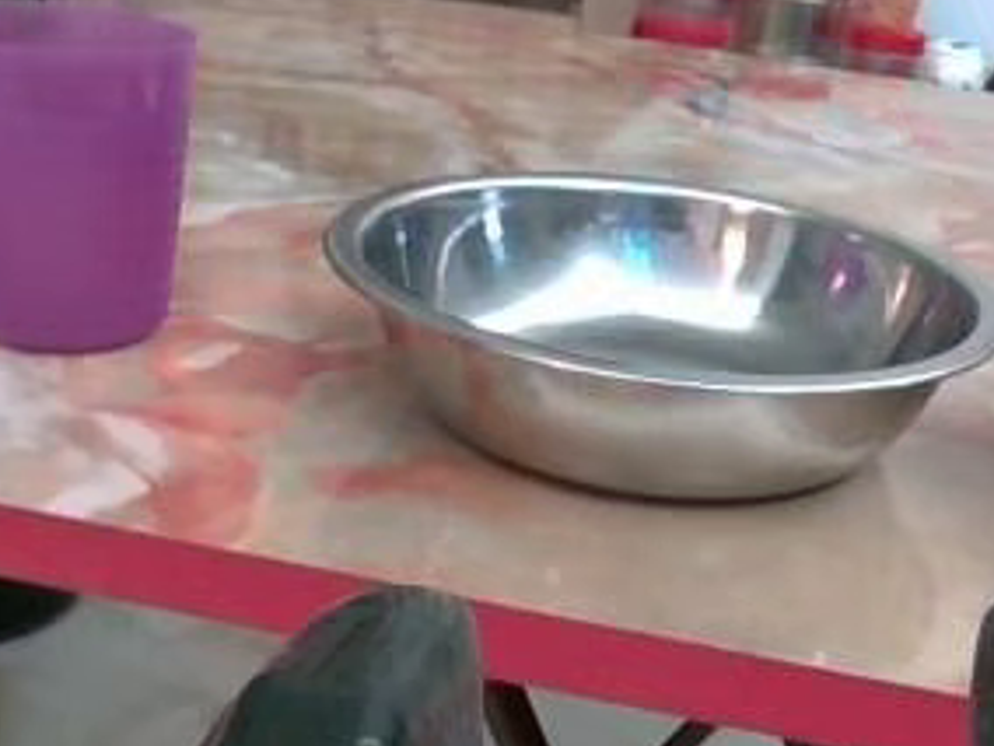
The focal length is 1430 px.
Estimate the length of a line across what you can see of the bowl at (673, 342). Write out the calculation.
True span ~ 13.8 cm
Endpoints: (357, 290), (937, 386)
Span in pixels = sqrt((937 - 357)**2 + (386 - 290)**2) = 588 px
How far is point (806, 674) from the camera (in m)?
0.285
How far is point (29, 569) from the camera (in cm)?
31.6
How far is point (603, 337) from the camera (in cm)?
41.4
